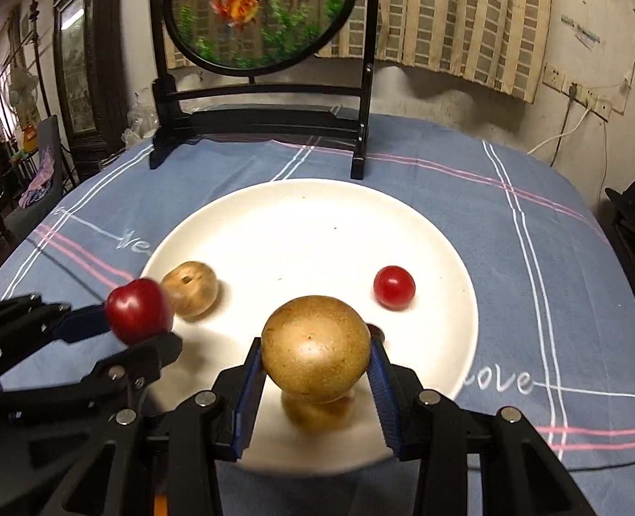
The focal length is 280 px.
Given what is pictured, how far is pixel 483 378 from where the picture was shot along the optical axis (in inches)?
6.53

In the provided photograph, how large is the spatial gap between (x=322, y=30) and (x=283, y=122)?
0.524 feet

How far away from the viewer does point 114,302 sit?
0.378ft

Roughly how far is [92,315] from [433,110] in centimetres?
107.6

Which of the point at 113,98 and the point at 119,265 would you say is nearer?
the point at 119,265

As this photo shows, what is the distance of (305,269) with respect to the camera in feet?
0.78

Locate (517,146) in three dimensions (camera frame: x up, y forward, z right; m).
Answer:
(0.426, 0.797, 0.739)

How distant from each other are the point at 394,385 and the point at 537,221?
34.2cm

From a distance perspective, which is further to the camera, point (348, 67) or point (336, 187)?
point (348, 67)

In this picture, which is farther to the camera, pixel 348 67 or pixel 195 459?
pixel 348 67

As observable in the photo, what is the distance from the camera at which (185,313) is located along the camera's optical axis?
19.0cm

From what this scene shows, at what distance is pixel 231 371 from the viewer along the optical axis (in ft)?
0.30

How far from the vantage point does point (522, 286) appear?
0.22 m

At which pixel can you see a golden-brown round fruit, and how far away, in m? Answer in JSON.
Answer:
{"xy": [316, 350], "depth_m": 0.097}

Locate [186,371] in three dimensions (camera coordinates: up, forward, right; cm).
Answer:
(-7.7, 16.8, -9.1)

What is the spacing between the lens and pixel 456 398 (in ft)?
0.52

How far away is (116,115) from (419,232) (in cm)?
157.6

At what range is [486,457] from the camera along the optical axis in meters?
0.06

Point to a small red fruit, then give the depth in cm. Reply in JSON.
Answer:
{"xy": [394, 287], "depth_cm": 19.6}
